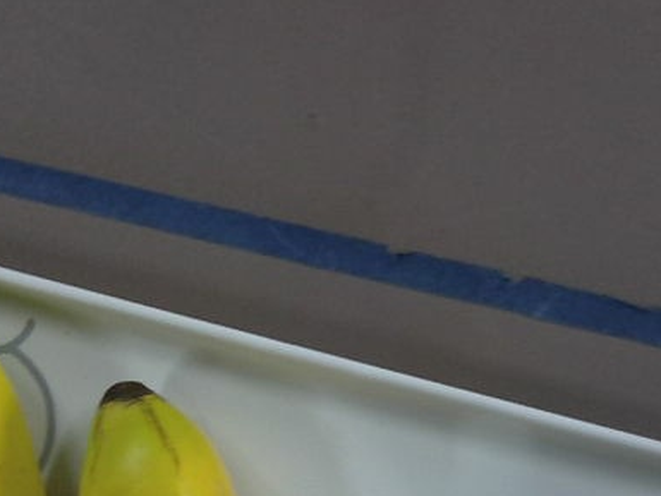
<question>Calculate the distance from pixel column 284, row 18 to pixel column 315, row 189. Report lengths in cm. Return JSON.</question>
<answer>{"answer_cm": 4.7}</answer>
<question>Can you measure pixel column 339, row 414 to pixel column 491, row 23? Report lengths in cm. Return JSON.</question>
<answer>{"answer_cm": 11.0}</answer>
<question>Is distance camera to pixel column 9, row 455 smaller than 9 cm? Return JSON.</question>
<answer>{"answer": false}</answer>
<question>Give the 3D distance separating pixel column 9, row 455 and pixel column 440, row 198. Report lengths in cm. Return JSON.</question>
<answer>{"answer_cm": 12.6}</answer>
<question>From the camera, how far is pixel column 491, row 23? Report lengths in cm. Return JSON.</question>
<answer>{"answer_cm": 21.6}</answer>
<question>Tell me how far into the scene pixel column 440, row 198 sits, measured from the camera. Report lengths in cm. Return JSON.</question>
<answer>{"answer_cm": 21.1}</answer>
